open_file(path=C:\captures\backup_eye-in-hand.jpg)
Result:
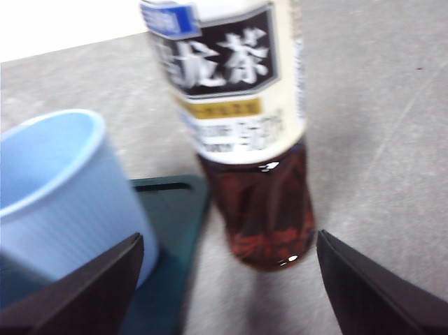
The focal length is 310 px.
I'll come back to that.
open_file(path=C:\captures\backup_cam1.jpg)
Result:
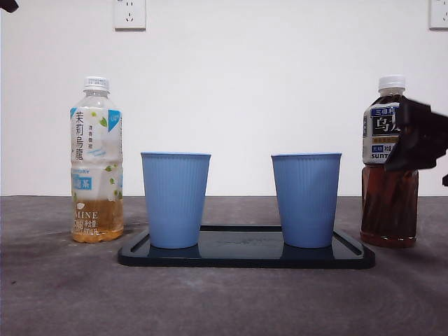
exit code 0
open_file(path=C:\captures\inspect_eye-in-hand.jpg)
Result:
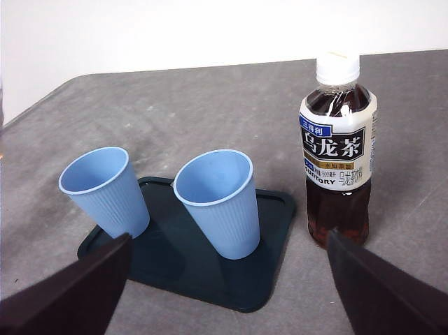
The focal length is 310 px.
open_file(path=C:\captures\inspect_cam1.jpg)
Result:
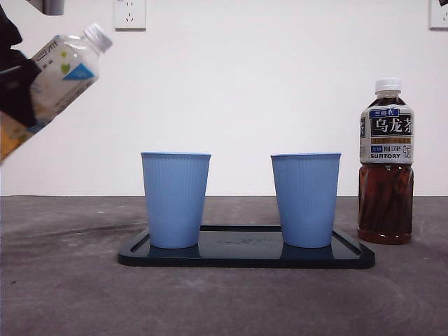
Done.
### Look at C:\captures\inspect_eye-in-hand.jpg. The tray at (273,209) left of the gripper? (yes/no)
no

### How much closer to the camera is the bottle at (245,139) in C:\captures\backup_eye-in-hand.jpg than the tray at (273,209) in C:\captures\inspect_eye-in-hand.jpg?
263mm

